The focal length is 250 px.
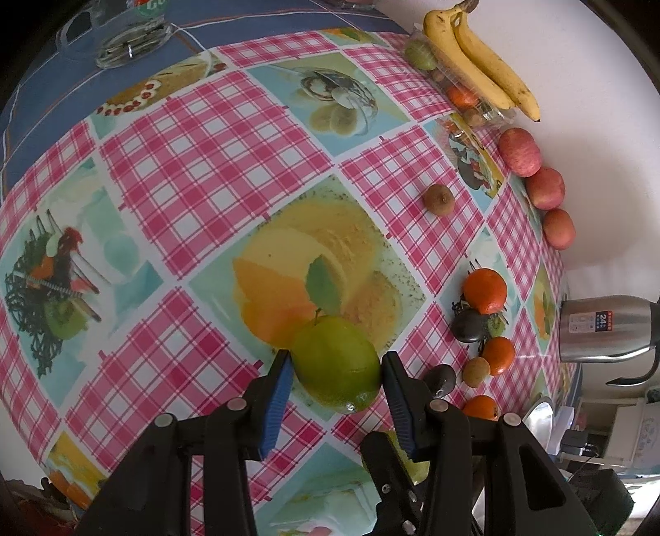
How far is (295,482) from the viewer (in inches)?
4.92

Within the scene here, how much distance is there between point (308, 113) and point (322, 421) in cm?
21.3

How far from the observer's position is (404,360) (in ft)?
0.551

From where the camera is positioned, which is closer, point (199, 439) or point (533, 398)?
point (199, 439)

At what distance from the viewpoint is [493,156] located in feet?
0.892

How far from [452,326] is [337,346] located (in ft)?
0.391

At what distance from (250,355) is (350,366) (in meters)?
0.056

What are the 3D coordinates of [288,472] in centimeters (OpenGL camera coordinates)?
(-2.8, -11.2, -12.5)

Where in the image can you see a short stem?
[316, 316]

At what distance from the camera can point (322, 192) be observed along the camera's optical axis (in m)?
0.153

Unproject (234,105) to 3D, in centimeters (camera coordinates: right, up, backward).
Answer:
(-7.0, 12.9, -13.2)

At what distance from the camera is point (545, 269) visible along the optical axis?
0.990 ft

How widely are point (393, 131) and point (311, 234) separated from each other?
13.3cm

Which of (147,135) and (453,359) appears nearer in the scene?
(147,135)

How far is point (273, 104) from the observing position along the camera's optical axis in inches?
5.66

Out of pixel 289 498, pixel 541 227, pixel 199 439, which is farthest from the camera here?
pixel 541 227

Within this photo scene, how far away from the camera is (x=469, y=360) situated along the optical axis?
0.653ft

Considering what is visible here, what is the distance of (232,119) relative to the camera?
0.131m
